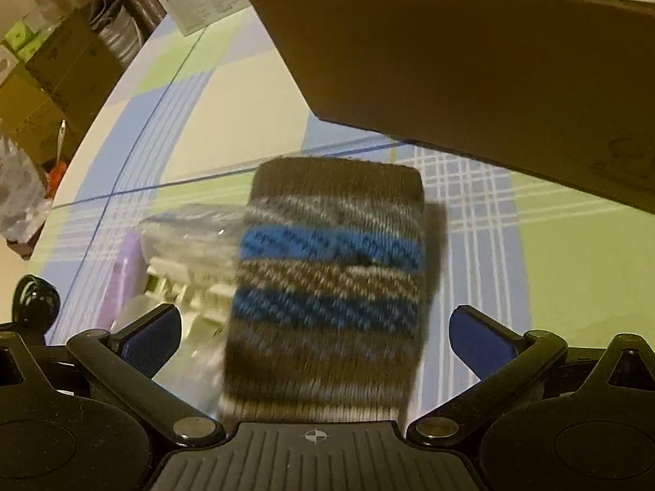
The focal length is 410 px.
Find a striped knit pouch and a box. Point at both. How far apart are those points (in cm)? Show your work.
Striped knit pouch: pixel (323, 334), depth ≈ 16.7 cm
Box: pixel (443, 20), depth ≈ 16.7 cm
Offset across the image ≈ 14.9 cm
Depth offset = 16.7 - 16.7 = 0.0 cm
Straight-line distance = √(offset across the image² + depth offset²) = √(14.9² + 0.0²) = 14.9 cm
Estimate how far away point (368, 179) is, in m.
0.199
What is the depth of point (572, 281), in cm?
17.4
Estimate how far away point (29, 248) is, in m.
0.897
